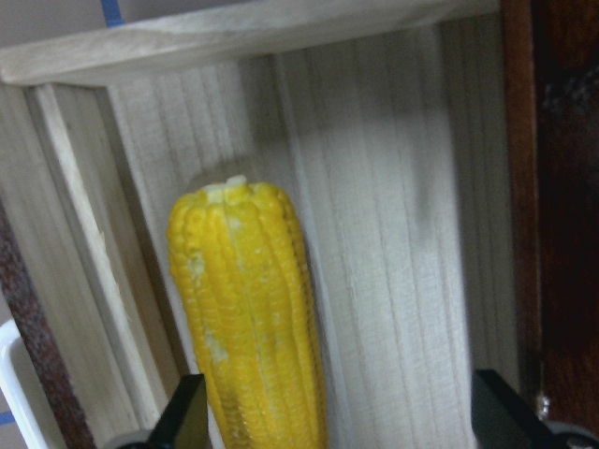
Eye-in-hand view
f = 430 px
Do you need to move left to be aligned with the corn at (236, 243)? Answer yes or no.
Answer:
yes
